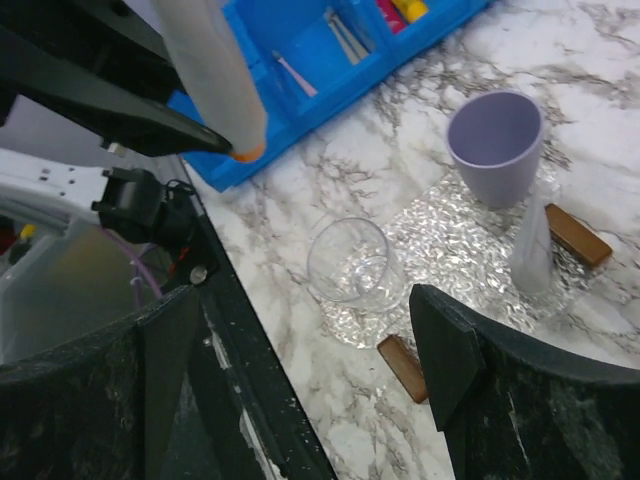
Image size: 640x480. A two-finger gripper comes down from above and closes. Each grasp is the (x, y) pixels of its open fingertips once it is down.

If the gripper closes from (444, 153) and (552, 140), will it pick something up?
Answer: Yes

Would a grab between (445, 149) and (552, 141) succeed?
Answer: Yes

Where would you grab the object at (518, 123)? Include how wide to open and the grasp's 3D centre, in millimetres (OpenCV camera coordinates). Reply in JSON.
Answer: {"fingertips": [[444, 158], [551, 134]], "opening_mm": 90, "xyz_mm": [157, -85, 354]}

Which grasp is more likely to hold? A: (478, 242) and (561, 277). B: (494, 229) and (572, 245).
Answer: B

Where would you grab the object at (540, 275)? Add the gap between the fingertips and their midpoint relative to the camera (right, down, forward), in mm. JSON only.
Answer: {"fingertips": [[504, 224], [558, 253]], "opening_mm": 39, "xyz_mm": [139, -2, 260]}

